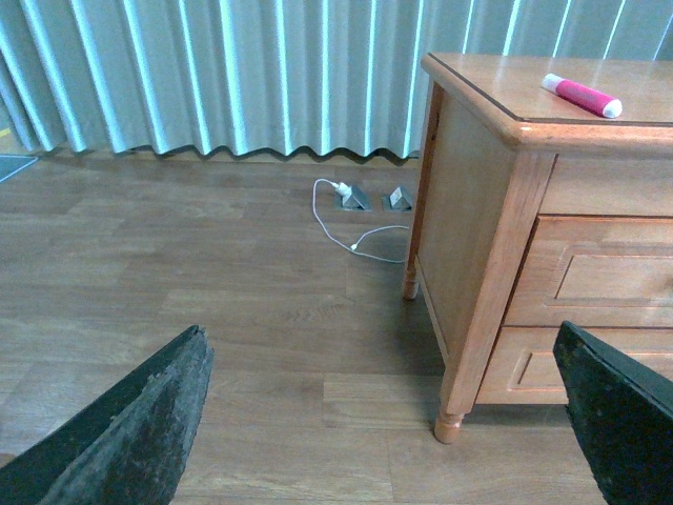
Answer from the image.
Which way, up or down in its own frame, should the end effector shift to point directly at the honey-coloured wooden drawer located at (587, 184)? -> Down.
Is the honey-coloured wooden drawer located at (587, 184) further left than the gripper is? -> No.
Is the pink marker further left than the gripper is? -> No.
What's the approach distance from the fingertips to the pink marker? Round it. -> Roughly 32 cm.
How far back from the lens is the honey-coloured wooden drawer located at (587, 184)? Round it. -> 40 cm.
